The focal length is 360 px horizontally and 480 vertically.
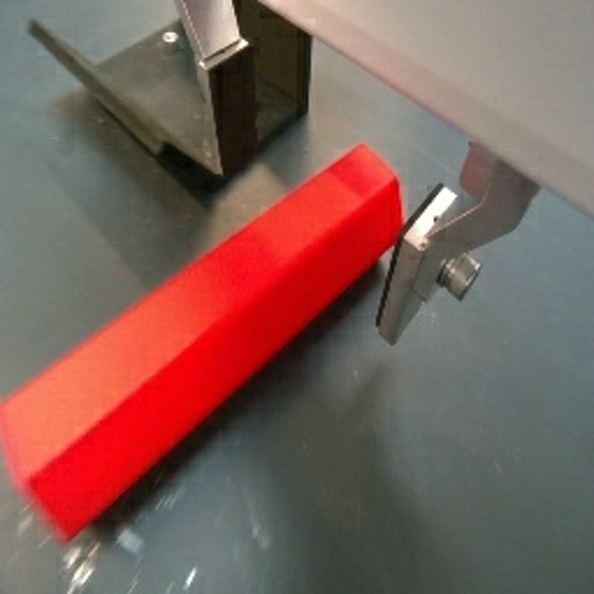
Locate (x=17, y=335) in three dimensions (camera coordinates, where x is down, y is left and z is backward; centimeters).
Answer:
(1.2, 11.7, -15.3)

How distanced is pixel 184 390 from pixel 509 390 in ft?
0.42

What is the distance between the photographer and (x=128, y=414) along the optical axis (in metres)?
0.11

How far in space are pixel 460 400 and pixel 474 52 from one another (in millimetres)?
111

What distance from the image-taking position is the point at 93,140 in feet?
0.69

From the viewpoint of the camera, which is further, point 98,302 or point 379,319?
point 98,302

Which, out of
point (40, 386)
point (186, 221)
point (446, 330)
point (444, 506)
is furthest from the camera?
point (186, 221)

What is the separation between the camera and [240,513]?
125 mm

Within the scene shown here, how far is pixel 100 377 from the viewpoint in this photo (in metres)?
0.11

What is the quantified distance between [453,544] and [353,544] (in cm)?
3.4

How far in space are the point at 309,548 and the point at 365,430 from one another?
38 millimetres

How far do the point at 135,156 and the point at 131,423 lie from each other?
139mm

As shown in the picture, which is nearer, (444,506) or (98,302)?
(444,506)

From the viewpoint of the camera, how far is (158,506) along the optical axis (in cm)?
12.5

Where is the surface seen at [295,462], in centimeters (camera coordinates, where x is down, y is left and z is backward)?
(4.6, -0.2, -13.3)

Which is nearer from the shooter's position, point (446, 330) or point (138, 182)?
point (446, 330)

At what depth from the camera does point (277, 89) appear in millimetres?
227

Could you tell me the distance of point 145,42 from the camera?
24.8 cm

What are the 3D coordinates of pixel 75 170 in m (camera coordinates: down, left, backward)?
(-0.053, 0.119, -0.199)

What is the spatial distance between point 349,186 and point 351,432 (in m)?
0.07

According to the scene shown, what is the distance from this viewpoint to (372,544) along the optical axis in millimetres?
122

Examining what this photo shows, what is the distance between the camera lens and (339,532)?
0.12 metres

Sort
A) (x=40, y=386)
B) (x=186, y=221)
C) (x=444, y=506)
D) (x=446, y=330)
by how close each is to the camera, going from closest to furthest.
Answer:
1. (x=40, y=386)
2. (x=444, y=506)
3. (x=446, y=330)
4. (x=186, y=221)
